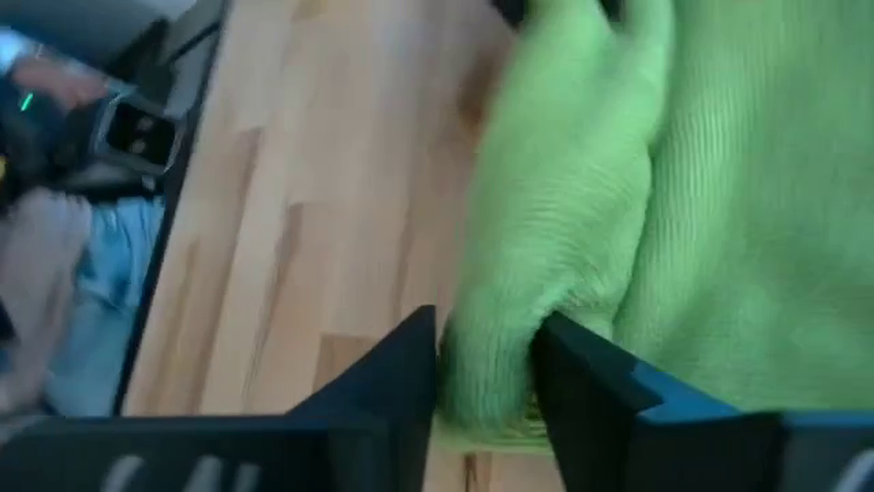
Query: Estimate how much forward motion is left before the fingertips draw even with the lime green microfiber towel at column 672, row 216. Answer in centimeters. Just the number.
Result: 1.6
